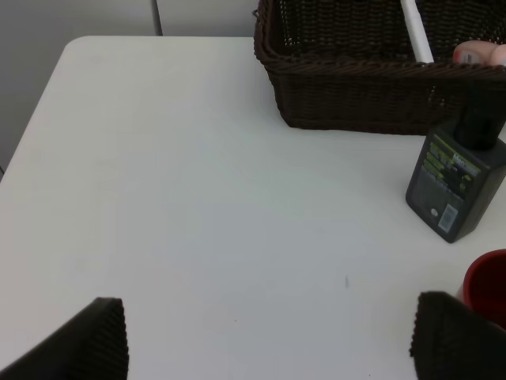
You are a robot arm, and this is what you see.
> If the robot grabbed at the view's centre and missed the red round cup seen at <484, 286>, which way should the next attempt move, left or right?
right
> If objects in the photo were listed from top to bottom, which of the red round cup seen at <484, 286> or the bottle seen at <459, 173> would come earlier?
the bottle
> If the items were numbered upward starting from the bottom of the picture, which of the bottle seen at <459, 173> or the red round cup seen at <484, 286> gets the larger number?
the bottle
